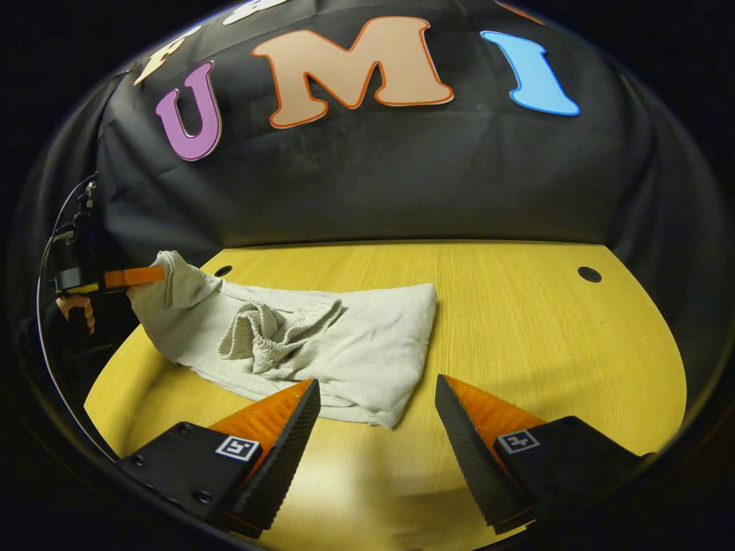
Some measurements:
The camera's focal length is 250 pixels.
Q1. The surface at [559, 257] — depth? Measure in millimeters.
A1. 402 millimeters.

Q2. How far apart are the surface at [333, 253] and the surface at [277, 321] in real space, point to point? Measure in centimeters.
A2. 29.2 centimeters.

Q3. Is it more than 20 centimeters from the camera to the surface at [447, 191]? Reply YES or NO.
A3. YES.

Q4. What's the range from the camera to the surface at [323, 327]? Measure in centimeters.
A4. 31.3 centimeters.

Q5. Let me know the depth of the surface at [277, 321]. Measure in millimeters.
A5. 312 millimeters.

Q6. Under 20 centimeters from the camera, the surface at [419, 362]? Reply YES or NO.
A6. NO.

